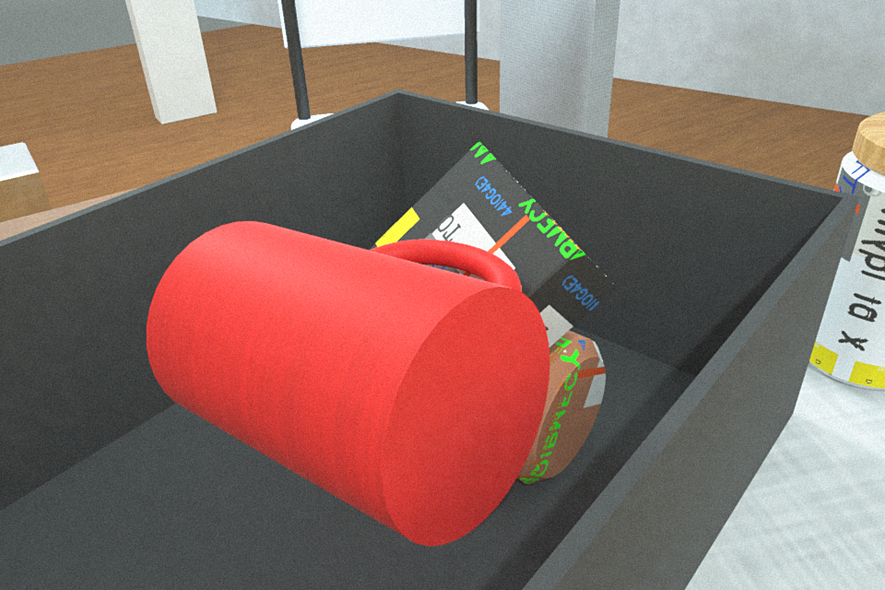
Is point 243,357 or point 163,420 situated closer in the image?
point 243,357

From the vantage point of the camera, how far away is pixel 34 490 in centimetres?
33.5

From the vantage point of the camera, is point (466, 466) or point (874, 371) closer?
point (466, 466)

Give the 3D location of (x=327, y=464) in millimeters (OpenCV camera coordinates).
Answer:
(-30, 44, 189)

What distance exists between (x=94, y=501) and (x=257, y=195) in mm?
166

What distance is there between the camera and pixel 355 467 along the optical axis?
0.180 metres

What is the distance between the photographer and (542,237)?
264 mm

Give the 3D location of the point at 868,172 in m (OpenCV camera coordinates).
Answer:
(0.197, -0.056, 0.334)

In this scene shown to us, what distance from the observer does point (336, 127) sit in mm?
407

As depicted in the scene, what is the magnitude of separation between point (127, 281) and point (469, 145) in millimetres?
198

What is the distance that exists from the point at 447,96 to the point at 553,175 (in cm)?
288.3

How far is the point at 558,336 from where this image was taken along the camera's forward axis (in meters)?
0.275

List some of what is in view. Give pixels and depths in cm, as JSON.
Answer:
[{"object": "mug", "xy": [359, 367], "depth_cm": 18.0}]

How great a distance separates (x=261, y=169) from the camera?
376mm

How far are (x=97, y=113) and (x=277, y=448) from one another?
11.004ft

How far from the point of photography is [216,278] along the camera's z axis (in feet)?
0.739

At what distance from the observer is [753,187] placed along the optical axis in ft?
1.056
